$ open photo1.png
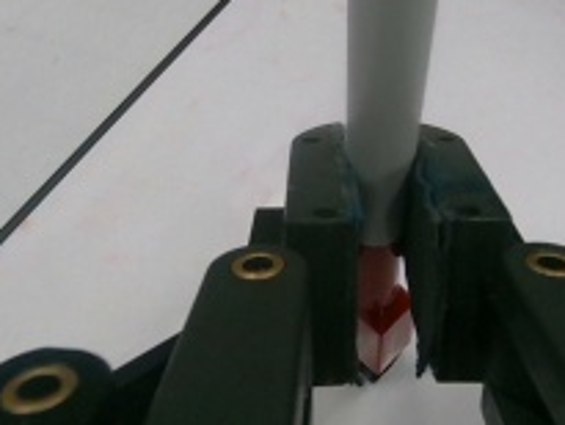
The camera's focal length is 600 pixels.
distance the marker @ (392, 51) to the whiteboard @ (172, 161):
10.5 centimeters.
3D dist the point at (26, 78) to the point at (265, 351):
17.8 centimeters.
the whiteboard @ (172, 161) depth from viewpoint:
17.5 centimeters.
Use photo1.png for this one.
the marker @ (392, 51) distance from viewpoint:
8.2 centimeters.
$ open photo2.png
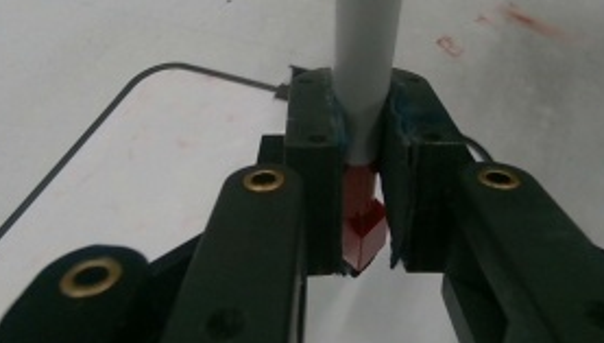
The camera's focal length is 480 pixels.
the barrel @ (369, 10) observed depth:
7.8 centimeters.
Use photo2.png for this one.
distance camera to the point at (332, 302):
15.2 centimeters.
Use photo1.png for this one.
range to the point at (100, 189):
17.2 centimeters.
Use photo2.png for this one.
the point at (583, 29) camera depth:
22.2 centimeters.
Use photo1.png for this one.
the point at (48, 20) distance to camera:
22.7 centimeters.
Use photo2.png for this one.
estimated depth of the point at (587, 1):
23.4 centimeters.
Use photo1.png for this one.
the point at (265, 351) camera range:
6.2 centimeters.
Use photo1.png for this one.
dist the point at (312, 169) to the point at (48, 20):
17.1 centimeters.
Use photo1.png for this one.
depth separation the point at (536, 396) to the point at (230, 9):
14.7 centimeters.
